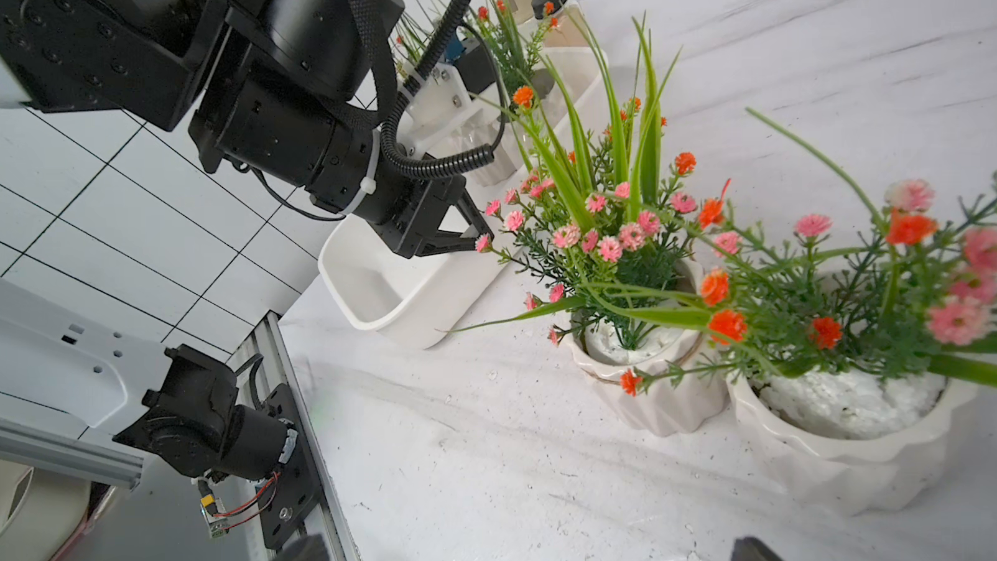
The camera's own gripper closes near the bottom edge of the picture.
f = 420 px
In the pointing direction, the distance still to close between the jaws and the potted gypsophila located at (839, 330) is 57mm.
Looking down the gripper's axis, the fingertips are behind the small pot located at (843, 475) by 61mm.
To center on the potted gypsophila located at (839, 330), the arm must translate right.
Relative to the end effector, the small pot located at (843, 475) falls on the right.
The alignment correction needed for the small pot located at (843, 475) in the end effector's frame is 125mm to the right and 37mm down.
